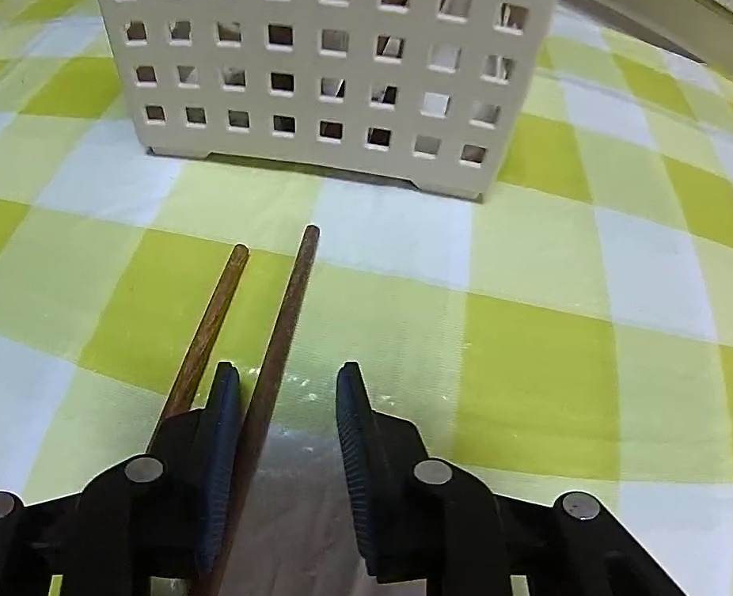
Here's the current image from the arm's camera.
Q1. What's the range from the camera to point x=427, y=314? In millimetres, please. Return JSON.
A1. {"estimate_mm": 155}

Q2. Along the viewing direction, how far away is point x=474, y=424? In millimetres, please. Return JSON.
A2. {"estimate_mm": 136}

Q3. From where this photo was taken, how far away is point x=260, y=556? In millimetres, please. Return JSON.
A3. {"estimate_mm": 109}

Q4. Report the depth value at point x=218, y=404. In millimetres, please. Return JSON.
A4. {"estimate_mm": 99}

